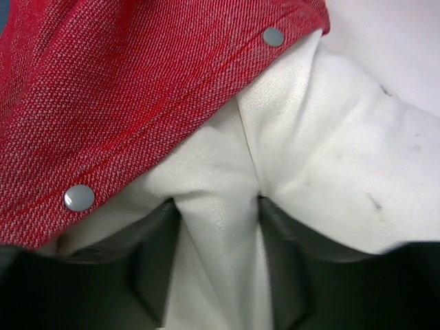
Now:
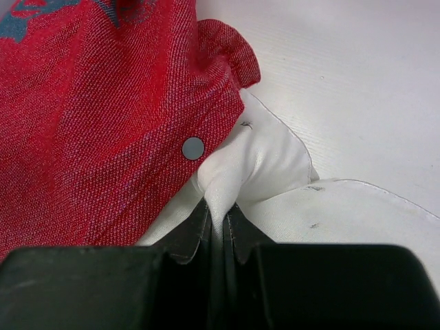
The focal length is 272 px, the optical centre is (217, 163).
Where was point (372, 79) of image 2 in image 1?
out of view
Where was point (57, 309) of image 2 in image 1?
on the gripper
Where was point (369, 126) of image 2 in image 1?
out of view
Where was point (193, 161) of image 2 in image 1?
moved
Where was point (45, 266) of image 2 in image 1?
on the gripper
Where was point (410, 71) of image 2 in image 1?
out of view
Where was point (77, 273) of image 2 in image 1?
on the gripper
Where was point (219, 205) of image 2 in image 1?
moved
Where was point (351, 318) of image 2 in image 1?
on the gripper
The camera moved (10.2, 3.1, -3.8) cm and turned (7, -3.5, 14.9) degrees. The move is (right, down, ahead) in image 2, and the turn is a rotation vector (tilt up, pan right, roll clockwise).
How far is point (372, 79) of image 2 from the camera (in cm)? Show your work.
Same point in image 1: out of view, so can't triangulate
Depth by eye ≈ 29.3 cm
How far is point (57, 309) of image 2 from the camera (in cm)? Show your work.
Same point in image 1: it moves with the camera, so can't triangulate
Depth by eye ≈ 2.9 cm
